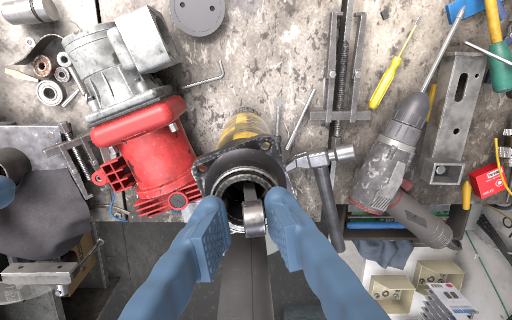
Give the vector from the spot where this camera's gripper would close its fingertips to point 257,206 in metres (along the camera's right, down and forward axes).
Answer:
(0.006, -0.008, -0.010)

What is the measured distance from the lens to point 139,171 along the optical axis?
1.218ft

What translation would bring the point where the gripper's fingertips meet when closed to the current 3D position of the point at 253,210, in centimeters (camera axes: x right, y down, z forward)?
(0.4, -0.6, -1.2)

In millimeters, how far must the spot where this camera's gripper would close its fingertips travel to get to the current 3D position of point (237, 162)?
40

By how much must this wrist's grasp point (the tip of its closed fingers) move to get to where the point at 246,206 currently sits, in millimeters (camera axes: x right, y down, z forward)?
(0, -7, -10)

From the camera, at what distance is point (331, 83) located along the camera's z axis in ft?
1.35

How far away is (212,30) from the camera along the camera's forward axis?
1.289ft

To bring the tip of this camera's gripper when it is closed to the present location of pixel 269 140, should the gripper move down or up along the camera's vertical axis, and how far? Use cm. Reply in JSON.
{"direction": "up", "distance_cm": 4.7}

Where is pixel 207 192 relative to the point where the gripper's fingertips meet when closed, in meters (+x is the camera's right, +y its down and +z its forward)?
(-0.030, -0.010, 0.037)

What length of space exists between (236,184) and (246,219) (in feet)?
0.26

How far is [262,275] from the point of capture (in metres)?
0.84

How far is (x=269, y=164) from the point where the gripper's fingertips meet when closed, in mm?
45

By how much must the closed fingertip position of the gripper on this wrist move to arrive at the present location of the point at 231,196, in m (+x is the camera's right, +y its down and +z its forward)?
(-0.014, -0.005, 0.051)

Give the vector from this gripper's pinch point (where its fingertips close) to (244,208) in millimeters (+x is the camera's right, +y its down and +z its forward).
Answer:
(-1, -7, -11)

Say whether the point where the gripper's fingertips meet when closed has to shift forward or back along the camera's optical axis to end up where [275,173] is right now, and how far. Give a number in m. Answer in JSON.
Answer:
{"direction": "forward", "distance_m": 0.030}

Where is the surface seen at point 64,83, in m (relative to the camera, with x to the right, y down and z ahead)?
(-0.276, -0.110, 0.420)

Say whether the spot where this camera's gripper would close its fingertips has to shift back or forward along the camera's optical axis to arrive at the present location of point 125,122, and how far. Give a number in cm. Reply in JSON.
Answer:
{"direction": "forward", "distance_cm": 16.9}

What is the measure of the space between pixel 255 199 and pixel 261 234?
0.02 m

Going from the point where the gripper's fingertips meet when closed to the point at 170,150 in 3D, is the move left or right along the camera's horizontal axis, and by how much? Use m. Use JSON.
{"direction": "left", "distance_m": 0.104}

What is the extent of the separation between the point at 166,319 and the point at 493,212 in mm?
934
